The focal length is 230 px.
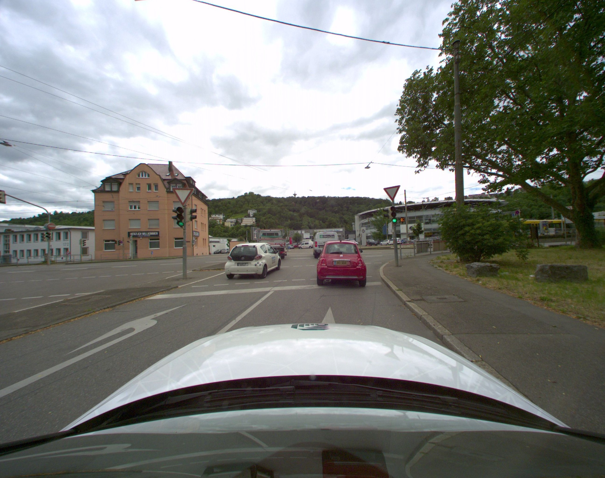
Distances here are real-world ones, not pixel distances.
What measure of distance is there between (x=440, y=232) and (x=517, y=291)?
5.39 m

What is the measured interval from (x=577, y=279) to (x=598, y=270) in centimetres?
275

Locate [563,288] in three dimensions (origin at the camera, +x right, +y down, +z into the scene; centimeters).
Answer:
(629, 123, 555)

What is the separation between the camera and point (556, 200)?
14.7 m

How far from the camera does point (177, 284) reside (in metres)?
8.32

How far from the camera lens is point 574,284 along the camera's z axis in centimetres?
557

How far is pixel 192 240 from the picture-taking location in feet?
136

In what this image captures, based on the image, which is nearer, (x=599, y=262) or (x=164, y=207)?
(x=599, y=262)

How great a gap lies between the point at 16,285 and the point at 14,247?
64.8 meters

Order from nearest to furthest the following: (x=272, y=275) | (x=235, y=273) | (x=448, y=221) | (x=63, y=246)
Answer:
(x=235, y=273), (x=272, y=275), (x=448, y=221), (x=63, y=246)

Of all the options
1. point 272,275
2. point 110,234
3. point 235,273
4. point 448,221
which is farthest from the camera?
point 110,234

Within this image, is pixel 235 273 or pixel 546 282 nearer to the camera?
pixel 546 282

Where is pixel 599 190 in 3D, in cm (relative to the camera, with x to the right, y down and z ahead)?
(1813, -290, 1400)

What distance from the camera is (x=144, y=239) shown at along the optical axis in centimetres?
3980

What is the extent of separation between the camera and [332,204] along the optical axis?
31.8 metres

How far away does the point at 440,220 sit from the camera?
33.2ft

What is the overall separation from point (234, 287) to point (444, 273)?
7432mm

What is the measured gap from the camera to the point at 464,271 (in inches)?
308

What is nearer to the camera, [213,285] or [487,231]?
[213,285]

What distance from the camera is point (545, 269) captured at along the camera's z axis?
20.4ft

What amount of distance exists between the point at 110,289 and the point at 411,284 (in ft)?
31.0

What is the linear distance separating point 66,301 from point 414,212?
82.8 meters

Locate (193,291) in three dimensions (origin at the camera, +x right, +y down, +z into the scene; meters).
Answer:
(-3.52, 1.65, 7.07)
